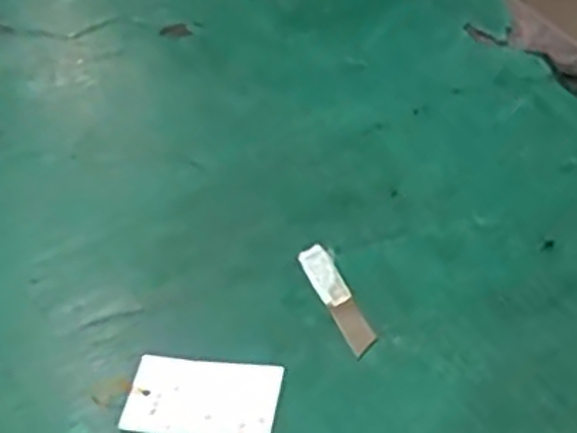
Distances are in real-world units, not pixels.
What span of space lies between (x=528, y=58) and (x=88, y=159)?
0.376 meters

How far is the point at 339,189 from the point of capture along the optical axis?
623 millimetres

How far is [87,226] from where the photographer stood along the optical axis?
24.24 inches

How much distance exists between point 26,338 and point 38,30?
0.376 meters

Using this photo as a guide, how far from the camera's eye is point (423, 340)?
1.701 ft

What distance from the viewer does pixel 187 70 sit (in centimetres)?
74.5

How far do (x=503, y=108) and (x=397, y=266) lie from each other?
7.43 inches

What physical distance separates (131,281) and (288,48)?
287 millimetres

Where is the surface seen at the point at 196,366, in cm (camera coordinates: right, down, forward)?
(-5.7, 9.4, 51.8)

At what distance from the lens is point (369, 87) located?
0.709m

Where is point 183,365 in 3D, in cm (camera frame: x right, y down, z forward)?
(-6.5, 9.3, 51.9)

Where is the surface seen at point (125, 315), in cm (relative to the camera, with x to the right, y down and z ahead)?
(-10.7, 6.6, 55.4)

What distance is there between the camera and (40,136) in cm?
68.6

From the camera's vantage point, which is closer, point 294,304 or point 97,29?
point 294,304

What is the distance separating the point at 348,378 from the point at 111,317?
0.165 m

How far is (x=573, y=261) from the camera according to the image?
1.774 feet

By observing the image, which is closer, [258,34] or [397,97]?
[397,97]

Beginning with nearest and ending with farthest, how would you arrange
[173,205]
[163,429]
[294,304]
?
[163,429]
[294,304]
[173,205]

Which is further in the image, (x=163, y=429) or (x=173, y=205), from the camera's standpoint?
(x=173, y=205)

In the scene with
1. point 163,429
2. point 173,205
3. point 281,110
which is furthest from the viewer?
point 281,110

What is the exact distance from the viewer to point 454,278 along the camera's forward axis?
1.824ft

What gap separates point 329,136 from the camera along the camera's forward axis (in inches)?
26.30

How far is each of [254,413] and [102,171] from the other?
0.865 feet
